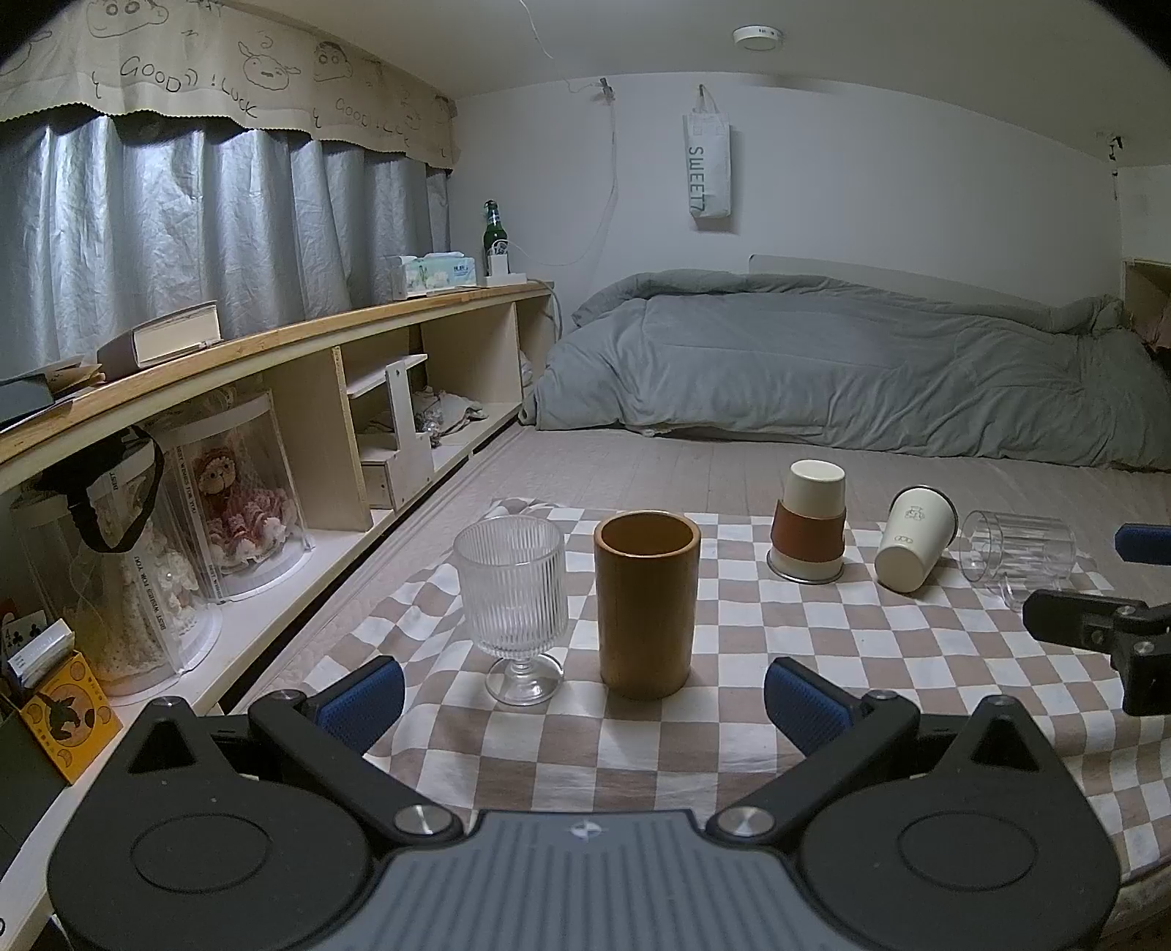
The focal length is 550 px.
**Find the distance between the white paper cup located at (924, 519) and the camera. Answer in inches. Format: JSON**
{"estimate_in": 18.7}

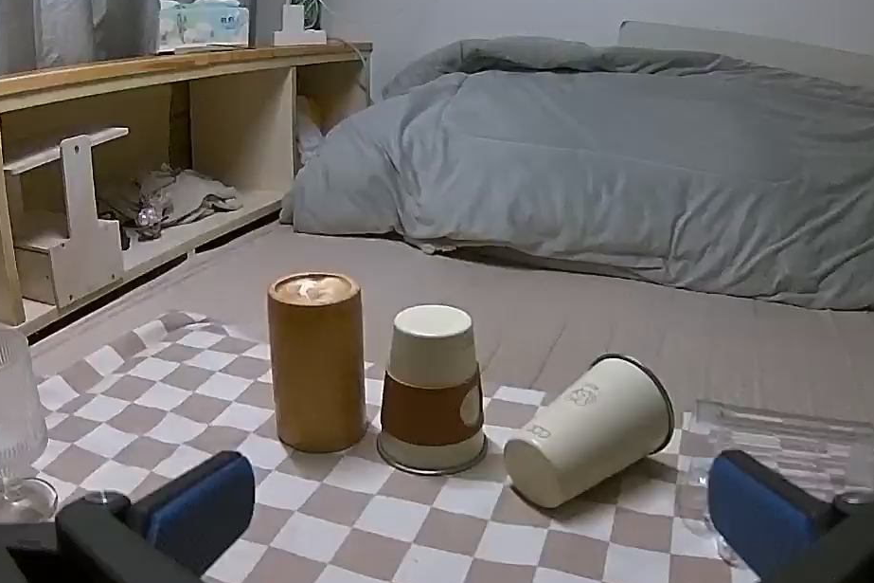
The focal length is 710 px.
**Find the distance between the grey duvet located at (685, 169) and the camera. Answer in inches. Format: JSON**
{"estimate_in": 44.5}

